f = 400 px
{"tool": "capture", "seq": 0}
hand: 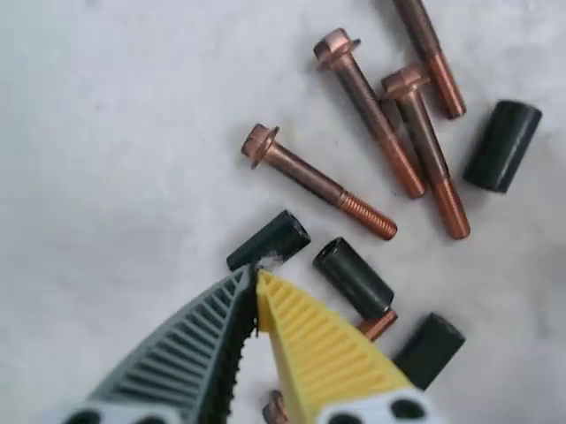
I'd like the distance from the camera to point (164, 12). Maybe 183 mm.
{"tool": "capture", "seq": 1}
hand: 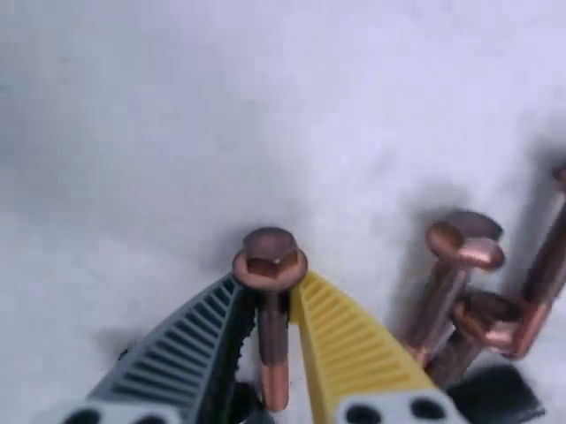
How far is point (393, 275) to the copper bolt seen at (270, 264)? Estimated: 44 mm.
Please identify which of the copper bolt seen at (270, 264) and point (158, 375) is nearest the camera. Point (158, 375) is nearer the lens.
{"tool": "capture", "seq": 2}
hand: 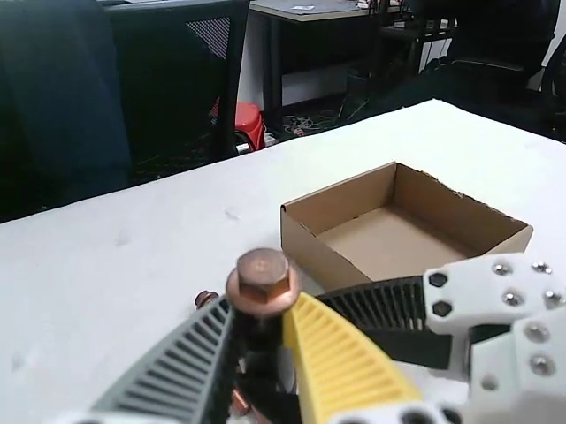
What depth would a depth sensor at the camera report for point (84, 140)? 579 mm, roughly.
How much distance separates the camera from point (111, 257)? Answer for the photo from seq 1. Maybe 125 mm.
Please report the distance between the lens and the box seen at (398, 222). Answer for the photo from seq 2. The box seen at (398, 222) sits about 462 mm away.
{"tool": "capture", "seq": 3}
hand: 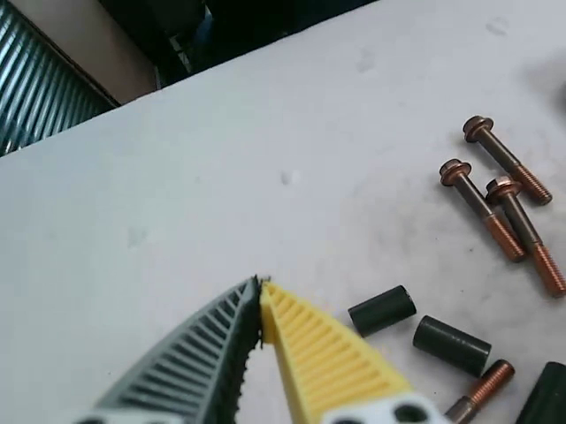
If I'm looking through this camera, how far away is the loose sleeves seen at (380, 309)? The camera is 220 mm from the loose sleeves seen at (380, 309).
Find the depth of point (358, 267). Point (358, 267) sits about 253 mm away.
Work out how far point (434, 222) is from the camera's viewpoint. Roughly 255 mm.
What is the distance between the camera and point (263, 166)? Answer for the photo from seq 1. Close to 113 mm.
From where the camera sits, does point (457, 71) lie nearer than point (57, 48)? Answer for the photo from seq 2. no
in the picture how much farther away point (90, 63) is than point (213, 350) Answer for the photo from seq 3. Depth difference is 1566 mm.
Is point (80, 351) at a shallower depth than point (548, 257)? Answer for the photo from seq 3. no
